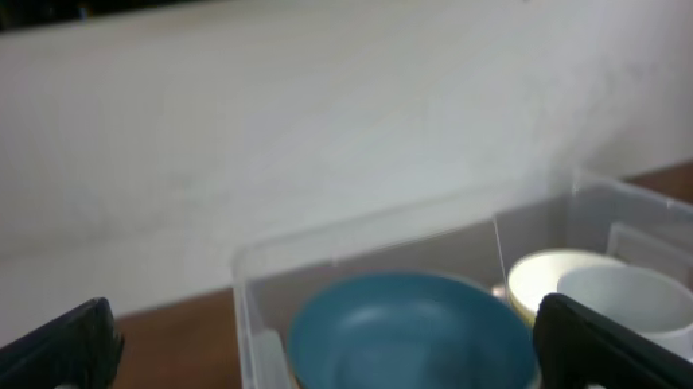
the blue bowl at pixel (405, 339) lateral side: right
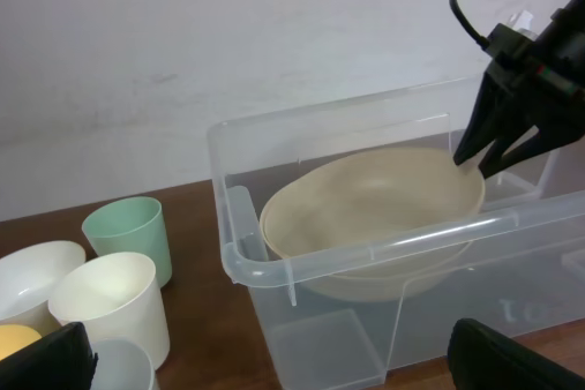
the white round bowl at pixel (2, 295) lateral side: left
